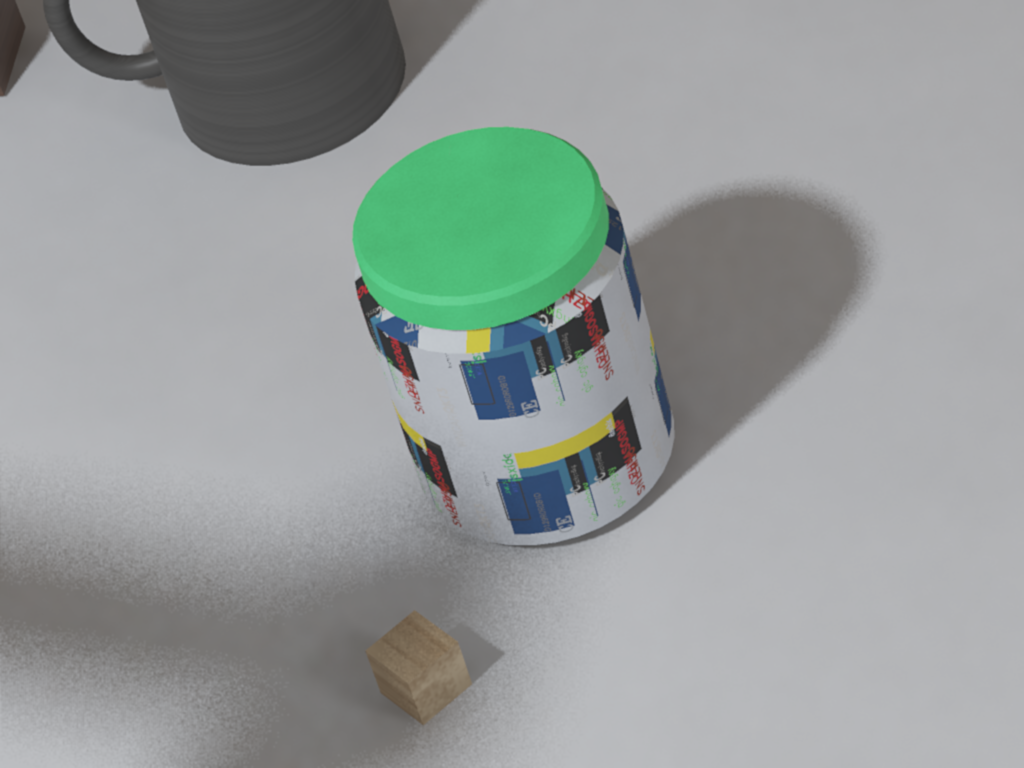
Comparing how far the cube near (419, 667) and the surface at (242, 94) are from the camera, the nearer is the cube near (419, 667).
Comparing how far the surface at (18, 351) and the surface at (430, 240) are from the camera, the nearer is the surface at (430, 240).
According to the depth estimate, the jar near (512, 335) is 119 cm from the camera.
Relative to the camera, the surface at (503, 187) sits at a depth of 122 cm.
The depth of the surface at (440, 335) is 120 cm.
